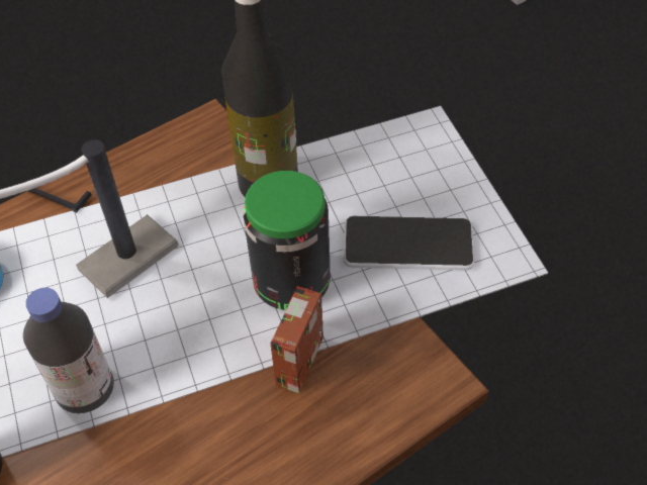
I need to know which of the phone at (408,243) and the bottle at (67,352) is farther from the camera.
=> the phone
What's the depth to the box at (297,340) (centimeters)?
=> 89.2 centimetres
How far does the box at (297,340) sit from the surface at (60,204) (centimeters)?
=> 39.8 centimetres
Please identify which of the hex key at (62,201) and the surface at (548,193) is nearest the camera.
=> the hex key at (62,201)
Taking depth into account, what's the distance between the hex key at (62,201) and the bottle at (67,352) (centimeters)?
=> 30.8 centimetres
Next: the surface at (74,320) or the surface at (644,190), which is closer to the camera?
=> the surface at (74,320)
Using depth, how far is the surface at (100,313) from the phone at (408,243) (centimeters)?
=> 36.2 centimetres
